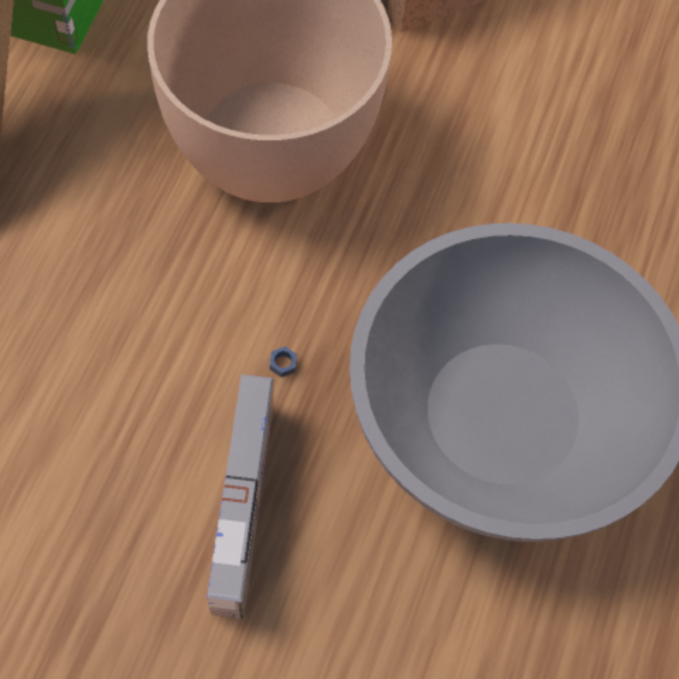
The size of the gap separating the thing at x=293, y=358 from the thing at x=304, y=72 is 5.8 centimetres.
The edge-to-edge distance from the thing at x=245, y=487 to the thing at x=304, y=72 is 7.3 centimetres.
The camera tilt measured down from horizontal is 65°.
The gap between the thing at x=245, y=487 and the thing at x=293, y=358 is 1.2 centimetres.
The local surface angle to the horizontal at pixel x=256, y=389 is 0°.
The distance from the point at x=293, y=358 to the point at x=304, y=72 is 12.8 centimetres.
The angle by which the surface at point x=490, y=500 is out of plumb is 47°.
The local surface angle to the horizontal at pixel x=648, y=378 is 59°.
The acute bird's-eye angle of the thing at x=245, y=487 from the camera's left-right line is 84°.
